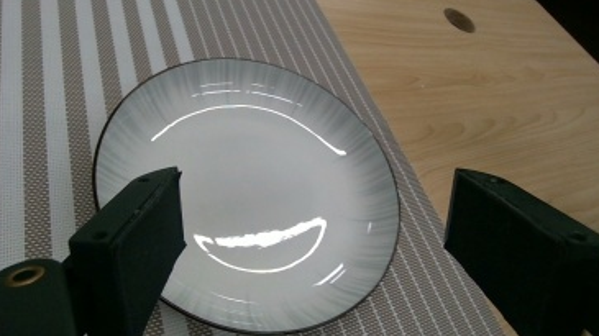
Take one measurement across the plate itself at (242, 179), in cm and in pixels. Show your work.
Real size ≈ 17.1 cm
Edges: (167, 71), (336, 315)
Apparent size = √((336 − 167)² + (315 − 71)²) = 297 px
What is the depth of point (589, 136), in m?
0.416
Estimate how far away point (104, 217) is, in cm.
7.0
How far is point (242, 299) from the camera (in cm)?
19.2
